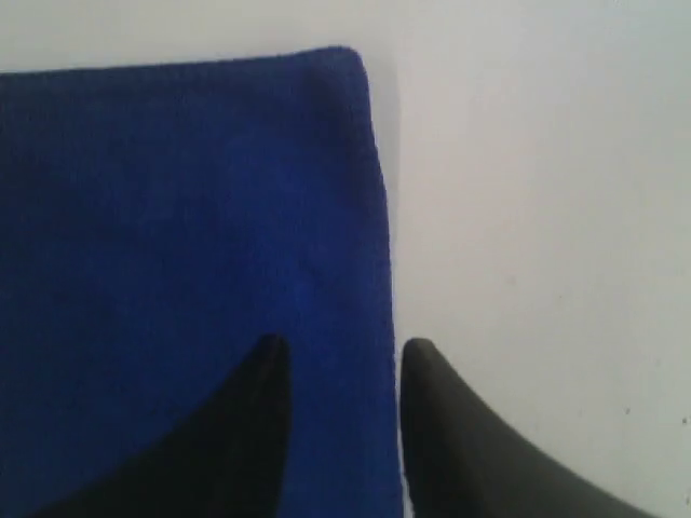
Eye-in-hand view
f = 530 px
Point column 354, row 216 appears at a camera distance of 0.18m.
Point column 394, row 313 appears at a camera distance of 0.18m.
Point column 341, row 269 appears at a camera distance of 0.18m.
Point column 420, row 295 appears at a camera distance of 0.18m.
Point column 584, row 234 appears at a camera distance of 0.19m.
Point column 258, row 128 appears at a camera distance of 0.18m.
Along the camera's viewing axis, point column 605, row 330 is 0.18m out.
